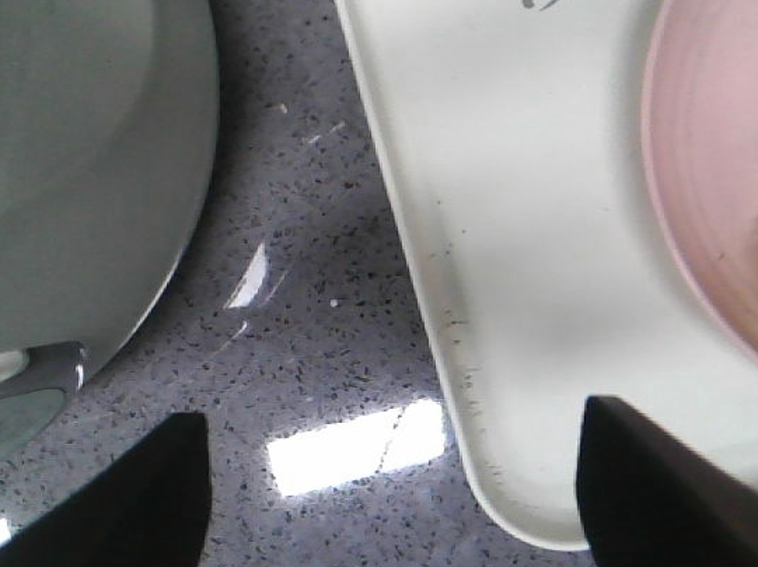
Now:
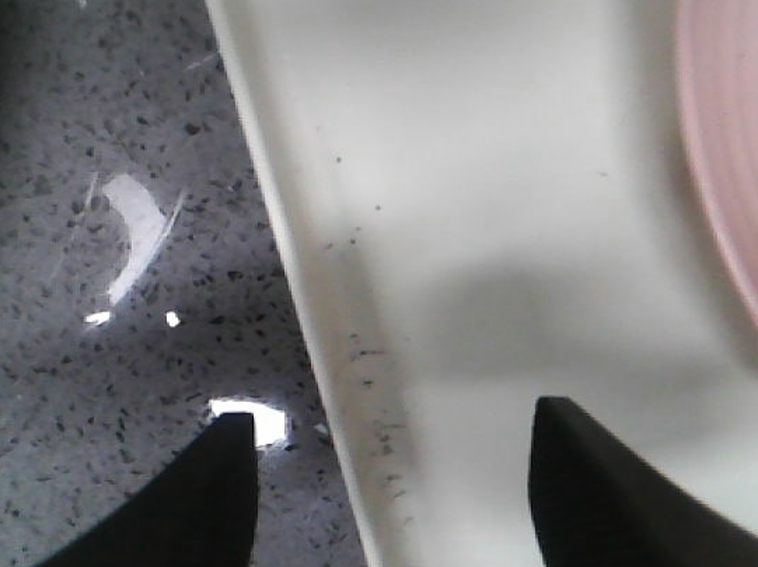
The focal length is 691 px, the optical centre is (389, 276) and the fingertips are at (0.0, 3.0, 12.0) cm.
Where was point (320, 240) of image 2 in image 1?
[428, 252]
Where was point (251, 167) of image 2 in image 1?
[384, 206]
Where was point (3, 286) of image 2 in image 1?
[229, 283]
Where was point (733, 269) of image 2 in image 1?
[677, 260]
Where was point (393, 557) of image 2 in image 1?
[475, 456]
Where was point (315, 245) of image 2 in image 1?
[426, 254]
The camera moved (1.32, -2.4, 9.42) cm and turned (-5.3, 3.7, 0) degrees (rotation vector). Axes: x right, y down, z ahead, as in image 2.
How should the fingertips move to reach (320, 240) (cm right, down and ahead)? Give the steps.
Same point in image 1: (428, 252)
Lens distortion: small
Corrected for the turn = (428, 252) rotated by (5.3, -3.7, 0) degrees = (383, 188)
Shift in x = 383 - 320 = 63 px
Pixels from centre = 383 - 389 = -6 px
Depth = (focal length × move right - pixels from centre × move ahead) / shift = (691 × 1.32 - (-6) × 9.42) / 63 = (912.12 - (-56.52)) / 63 = 968.64 / 63 = 15.4 cm
Right of the camera = (x - centre x) × depth / focal length = (320 - 389) × 15.4 / 691 = -1.5 cm
Down from the camera = (y - centre y) × depth / focal length = (240 - 276) × 15.4 / 691 = -0.8 cm
Offset = (right, down, depth) - fingertips = (-1.5, -0.8, 15.4) - (0.0, 3.0, 12.0) = (-1.5, -3.8, 3.4) cm
Between the fingers? no
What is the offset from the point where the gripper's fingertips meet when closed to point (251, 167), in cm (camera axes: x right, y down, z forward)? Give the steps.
Same point in image 1: (384, 206)
Lens distortion: small
Corrected for the turn = (384, 206) rotated by (5.3, -3.7, 0) degrees = (339, 140)
Shift in x = 339 - 251 = 88 px
Pixels from centre = 339 - 389 = -50 px
Depth = (focal length × move right - pixels from centre × move ahead) / shift = (691 × 1.32 - (-50) × 9.42) / 88 = (912.12 - (-471)) / 88 = 1383.12 / 88 = 15.7 cm
Right of the camera = (x - centre x) × depth / focal length = (251 - 389) × 15.7 / 691 = -3.1 cm
Down from the camera = (y - centre y) × depth / focal length = (167 - 276) × 15.7 / 691 = -2.5 cm
Offset = (right, down, depth) - fingertips = (-3.1, -2.5, 15.7) - (0.0, 3.0, 12.0) = (-3.1, -5.5, 3.7) cm
Between the fingers? no
